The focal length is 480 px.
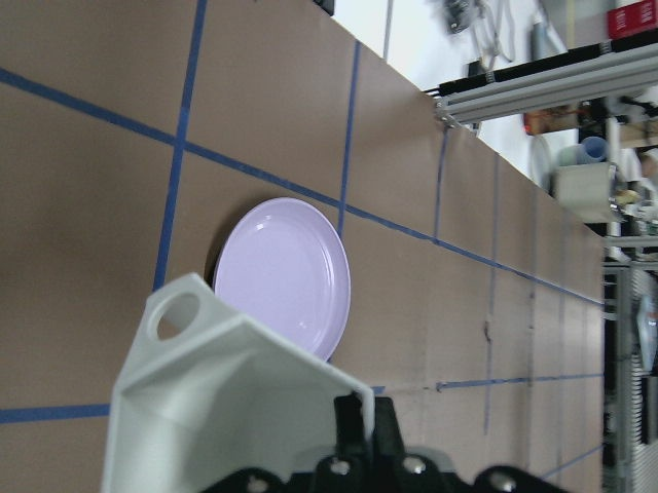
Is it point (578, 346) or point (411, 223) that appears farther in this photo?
point (578, 346)

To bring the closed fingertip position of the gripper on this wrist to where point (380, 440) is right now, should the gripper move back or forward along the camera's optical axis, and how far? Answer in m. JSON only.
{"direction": "back", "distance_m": 0.033}

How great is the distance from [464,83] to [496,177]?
28.8 cm

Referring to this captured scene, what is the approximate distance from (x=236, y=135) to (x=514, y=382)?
0.862m

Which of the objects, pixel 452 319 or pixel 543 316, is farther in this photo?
pixel 543 316

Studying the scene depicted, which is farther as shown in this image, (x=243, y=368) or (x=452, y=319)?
(x=452, y=319)

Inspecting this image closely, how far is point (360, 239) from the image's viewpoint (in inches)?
25.64

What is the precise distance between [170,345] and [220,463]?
0.062 meters

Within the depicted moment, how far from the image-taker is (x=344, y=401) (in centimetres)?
15.0

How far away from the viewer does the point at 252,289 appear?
1.645 ft

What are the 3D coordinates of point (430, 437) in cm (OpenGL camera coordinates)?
(15.9, -31.5, -78.2)

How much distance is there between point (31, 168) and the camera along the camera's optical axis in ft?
1.162

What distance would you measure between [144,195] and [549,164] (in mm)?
1380

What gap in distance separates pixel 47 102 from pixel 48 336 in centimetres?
17.9

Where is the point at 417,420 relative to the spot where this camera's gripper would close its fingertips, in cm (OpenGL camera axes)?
(12.2, -21.8, -59.2)

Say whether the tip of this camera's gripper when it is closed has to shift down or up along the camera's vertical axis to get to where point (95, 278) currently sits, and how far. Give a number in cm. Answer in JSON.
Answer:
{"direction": "up", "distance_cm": 3.2}

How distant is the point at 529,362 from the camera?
1.132m

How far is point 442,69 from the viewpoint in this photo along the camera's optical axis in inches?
39.62

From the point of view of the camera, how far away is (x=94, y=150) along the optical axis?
0.388 metres

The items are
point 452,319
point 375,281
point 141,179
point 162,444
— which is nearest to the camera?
point 162,444

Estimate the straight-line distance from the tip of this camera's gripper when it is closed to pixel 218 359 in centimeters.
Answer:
6.2

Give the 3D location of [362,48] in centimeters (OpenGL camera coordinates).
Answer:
(4.0, 27.5, -66.2)

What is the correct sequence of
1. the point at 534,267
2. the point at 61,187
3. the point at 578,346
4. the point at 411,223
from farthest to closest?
1. the point at 578,346
2. the point at 534,267
3. the point at 411,223
4. the point at 61,187

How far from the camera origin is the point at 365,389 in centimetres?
15.6

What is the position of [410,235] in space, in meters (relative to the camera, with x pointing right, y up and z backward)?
(0.121, 0.016, -0.747)

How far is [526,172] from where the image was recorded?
52.78 inches

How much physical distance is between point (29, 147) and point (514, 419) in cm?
104.4
